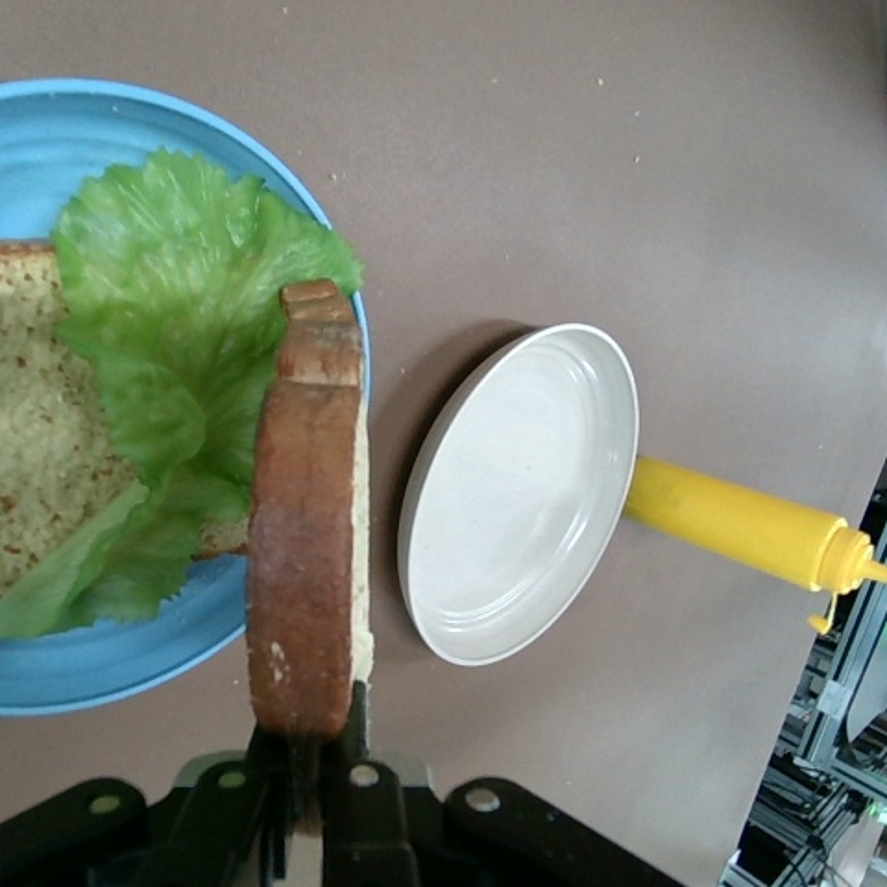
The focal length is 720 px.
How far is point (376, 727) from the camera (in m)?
0.414
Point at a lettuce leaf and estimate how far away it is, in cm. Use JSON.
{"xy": [178, 361], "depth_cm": 21.3}
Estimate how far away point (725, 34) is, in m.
0.431
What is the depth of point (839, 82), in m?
0.555
